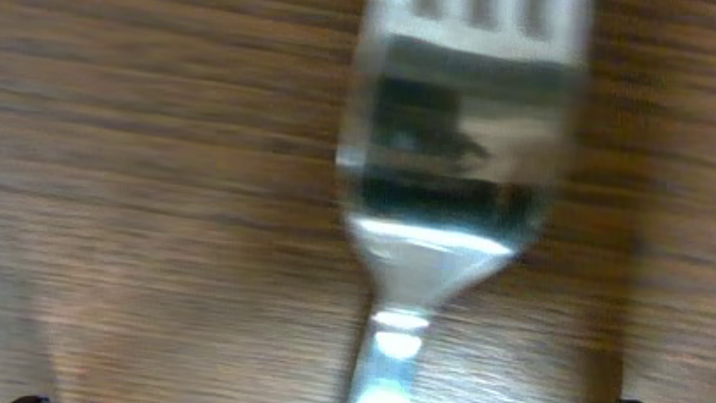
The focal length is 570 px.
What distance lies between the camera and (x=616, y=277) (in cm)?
9.5

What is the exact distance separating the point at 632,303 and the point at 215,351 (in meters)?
0.070

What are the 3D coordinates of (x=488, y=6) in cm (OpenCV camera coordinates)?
(1.7, -2.6, 7.8)

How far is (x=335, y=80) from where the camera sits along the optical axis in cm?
8.6

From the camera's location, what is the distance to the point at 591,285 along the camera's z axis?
0.311 feet

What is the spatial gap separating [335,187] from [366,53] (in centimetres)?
2.1

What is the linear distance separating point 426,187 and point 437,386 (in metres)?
0.040

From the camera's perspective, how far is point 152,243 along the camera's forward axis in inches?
3.58

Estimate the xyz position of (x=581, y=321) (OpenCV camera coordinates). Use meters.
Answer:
(0.037, 0.020, 0.096)

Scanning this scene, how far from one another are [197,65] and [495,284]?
0.058 meters

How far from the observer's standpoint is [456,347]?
0.097 metres

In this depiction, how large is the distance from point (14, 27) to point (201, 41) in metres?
0.028

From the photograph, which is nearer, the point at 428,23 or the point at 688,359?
the point at 428,23

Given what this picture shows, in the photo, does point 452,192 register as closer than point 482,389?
Yes

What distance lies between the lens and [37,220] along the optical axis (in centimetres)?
9.0

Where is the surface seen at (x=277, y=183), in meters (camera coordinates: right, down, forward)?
(-0.013, -0.003, 0.089)

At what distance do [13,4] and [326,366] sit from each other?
2.95 inches

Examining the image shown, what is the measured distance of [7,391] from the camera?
0.097m

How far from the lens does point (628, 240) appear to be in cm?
9.3

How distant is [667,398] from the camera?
100 millimetres
